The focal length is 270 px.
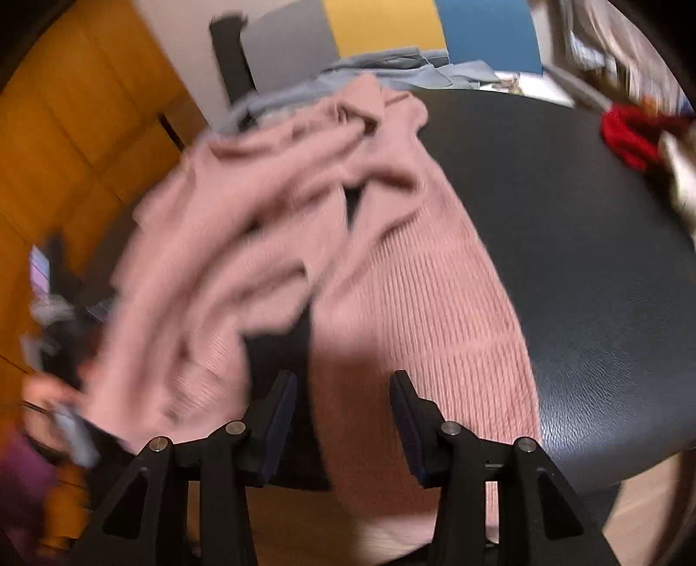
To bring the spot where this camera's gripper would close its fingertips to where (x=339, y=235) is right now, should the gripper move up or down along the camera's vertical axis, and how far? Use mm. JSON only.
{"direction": "up", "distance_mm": 82}

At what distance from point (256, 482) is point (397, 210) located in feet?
0.585

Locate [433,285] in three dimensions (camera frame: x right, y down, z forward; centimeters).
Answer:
(5.3, -1.0, 15.0)

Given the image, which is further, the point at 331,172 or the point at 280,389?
the point at 331,172

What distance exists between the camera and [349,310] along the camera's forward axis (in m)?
0.153

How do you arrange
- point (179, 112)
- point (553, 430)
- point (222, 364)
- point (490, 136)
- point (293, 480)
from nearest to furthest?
point (553, 430), point (293, 480), point (222, 364), point (490, 136), point (179, 112)

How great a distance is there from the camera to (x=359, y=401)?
130 millimetres

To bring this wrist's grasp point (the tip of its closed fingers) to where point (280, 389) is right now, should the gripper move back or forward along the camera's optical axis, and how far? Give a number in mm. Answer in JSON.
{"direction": "back", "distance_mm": 27}

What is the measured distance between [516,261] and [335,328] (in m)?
0.115

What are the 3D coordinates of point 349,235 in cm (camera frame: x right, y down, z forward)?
(0.5, -4.6, 18.1)

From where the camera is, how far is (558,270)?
0.401 ft

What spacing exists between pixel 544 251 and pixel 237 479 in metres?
0.190

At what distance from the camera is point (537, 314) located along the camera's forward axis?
0.381ft

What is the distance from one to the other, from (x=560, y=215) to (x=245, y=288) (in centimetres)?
23.1

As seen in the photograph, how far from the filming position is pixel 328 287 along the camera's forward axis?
0.160 metres

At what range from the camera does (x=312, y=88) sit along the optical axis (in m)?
0.594

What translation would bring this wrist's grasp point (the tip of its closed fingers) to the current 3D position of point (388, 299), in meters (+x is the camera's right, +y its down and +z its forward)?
(0.025, -0.038, 0.022)

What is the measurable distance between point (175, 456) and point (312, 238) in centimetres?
15.5

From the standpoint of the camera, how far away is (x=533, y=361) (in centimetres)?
10.8

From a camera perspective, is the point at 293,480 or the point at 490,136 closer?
the point at 293,480

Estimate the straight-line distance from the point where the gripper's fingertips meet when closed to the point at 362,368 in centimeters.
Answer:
1.2

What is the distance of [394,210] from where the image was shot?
18.0 centimetres

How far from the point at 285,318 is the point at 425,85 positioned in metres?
0.688

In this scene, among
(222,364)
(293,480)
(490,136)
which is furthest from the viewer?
(490,136)

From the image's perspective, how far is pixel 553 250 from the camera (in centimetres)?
12.9

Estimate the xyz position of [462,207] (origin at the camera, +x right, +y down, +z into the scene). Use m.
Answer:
(0.086, -0.067, 0.169)

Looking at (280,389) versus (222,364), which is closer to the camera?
(280,389)
